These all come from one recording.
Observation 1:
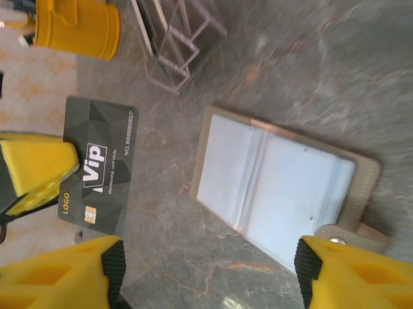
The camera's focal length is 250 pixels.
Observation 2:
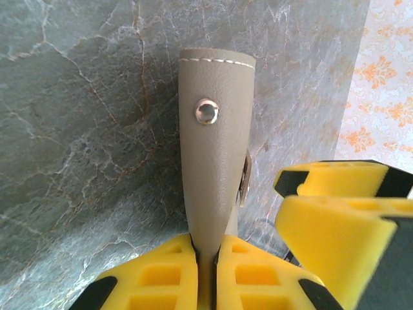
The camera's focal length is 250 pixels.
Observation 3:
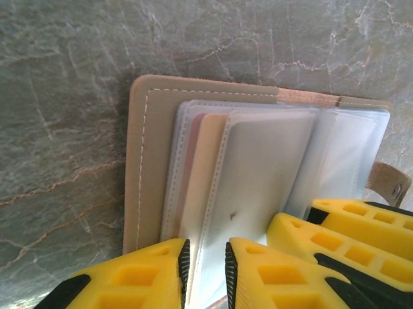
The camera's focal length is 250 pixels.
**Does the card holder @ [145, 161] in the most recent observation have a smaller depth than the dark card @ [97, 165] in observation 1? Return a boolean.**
True

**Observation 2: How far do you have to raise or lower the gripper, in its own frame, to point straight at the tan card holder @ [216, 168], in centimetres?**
3.8 centimetres up.

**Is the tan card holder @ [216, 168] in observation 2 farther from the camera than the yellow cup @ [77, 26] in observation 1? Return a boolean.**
False

